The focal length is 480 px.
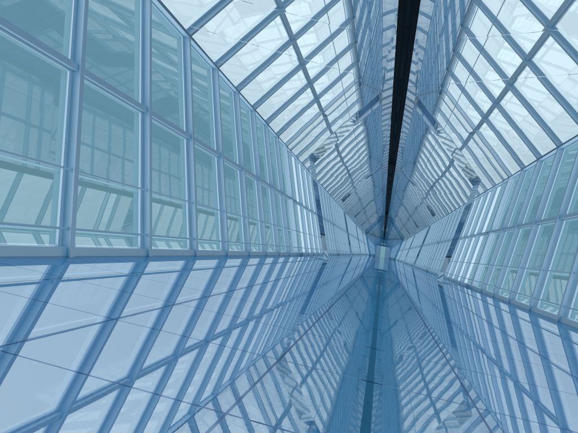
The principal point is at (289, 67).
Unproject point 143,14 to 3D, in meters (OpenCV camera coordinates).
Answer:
(-2.68, -0.97, 8.79)

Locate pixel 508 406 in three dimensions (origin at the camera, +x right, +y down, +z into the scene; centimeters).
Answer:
(115, 177, 250)

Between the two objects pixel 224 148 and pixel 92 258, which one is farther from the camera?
pixel 224 148

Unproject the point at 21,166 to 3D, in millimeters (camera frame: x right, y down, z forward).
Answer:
(-22627, 8361, 40374)

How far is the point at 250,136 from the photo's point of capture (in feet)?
108

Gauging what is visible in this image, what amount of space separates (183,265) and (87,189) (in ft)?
109

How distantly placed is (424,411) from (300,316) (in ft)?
7.11

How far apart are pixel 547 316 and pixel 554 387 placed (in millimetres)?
8305

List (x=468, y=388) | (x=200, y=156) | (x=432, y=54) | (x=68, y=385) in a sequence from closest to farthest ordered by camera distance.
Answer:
(x=68, y=385), (x=468, y=388), (x=432, y=54), (x=200, y=156)

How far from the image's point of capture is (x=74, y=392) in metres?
1.65

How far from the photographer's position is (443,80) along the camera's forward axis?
27.9 feet

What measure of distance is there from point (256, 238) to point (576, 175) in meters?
19.1

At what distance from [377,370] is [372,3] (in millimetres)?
4334

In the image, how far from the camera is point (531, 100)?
9.68 meters

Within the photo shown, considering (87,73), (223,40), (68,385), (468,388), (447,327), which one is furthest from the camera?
(223,40)

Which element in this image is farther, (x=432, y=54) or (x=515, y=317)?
(x=515, y=317)

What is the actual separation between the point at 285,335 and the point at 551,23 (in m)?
5.35

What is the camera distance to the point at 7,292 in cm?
301

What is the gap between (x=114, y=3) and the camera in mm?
45944

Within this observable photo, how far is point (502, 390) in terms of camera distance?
2817 millimetres

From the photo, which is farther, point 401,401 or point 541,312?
point 541,312

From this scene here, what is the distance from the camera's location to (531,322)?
26.2 feet

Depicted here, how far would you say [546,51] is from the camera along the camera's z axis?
7327 millimetres
